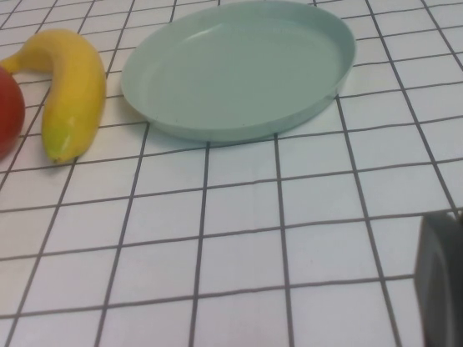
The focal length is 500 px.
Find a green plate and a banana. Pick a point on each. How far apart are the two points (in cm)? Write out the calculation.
Green plate: pixel (234, 72), depth ≈ 39.2 cm
Banana: pixel (58, 51), depth ≈ 39.1 cm
Difference across the image ≈ 13.7 cm
Depth difference = 39.2 − 39.1 = 0.1 cm
Distance = √(difference across the image² + depth difference²) = √(13.7² + 0.1²) = 13.7 cm
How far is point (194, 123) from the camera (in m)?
0.35
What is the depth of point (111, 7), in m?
0.52
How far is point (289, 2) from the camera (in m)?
0.43
